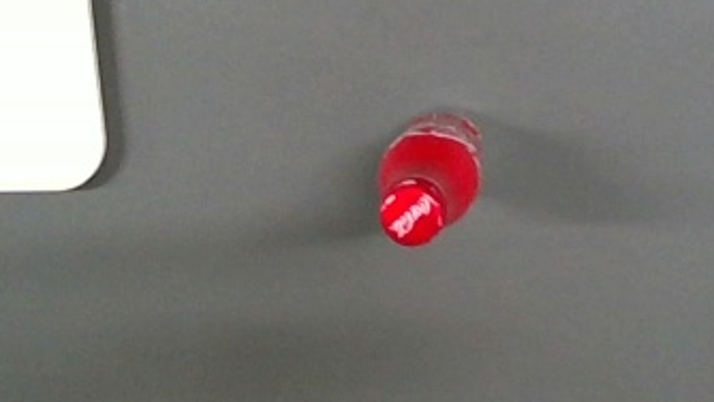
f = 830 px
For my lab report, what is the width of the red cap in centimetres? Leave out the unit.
2.7
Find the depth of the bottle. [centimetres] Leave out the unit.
37.7
